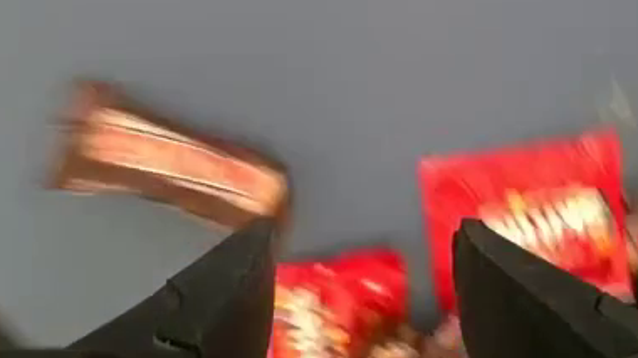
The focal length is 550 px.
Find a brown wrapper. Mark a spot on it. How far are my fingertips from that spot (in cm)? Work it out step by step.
Where the fingertips would meet: pixel (369, 236), depth ≈ 10.9 cm
Brown wrapper: pixel (133, 155), depth ≈ 20.9 cm
Ahead = object depth - fingertip depth = 20.9 - 10.9 = 10.0 cm
Right of the fingertips ≈ -8.1 cm
Down from the fingertips ≈ -1.4 cm
Straight-line distance = √(ahead² + right² + down²) = √(10.0² + (-8.1)² + (-1.4)²) = 12.9 cm
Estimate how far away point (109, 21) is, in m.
0.219
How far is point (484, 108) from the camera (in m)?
0.229
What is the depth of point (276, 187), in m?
0.216
